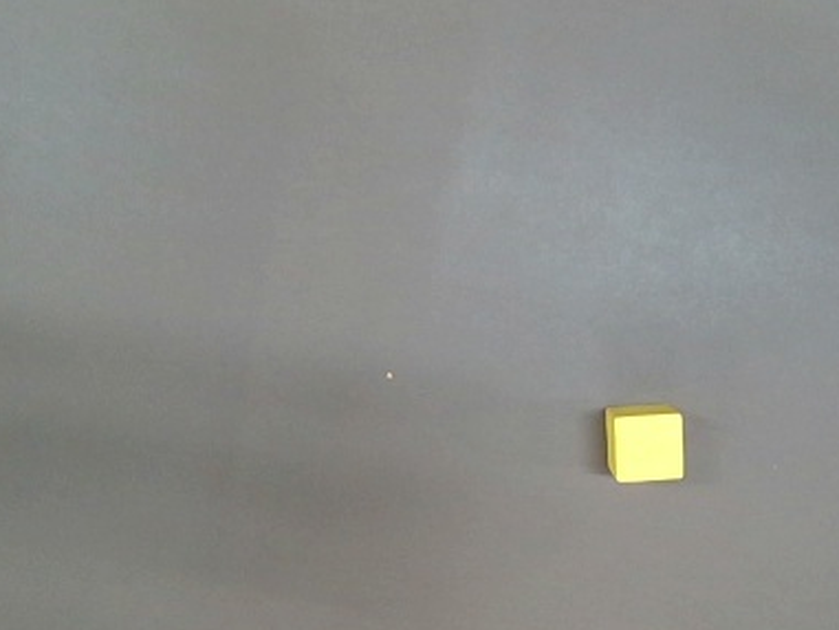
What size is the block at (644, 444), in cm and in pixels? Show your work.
Actual span ≈ 5.8 cm
Opposite edges: (606, 444), (685, 444)
Span in the image = 685 - 606 = 79 px
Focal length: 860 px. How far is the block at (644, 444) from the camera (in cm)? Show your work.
Distance from the camera = focal length · actual span / span in the image = 860 · 5.8 / 79 = 63.1 cm
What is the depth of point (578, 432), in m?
0.666
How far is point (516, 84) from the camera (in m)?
0.633
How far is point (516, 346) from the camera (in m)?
0.657
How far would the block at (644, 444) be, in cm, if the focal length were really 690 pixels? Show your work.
Distance from the camera = focal length · actual span / span in the image = 690 · 5.8 / 79 = 50.7 cm
